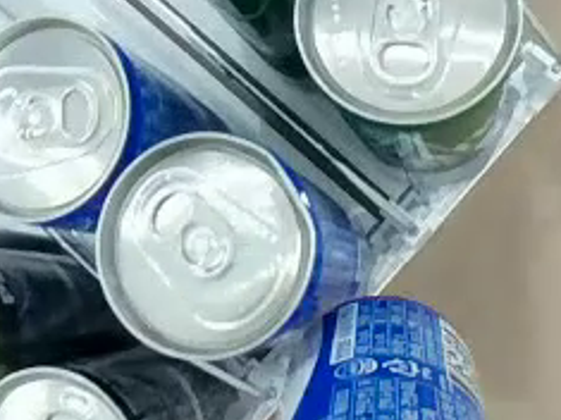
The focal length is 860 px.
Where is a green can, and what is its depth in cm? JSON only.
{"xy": [409, 5], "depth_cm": 19.2}
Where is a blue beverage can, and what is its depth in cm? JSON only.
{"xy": [53, 108], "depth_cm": 19.8}
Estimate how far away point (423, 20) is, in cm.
19.2
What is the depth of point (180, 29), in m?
0.335
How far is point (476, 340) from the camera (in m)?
0.330
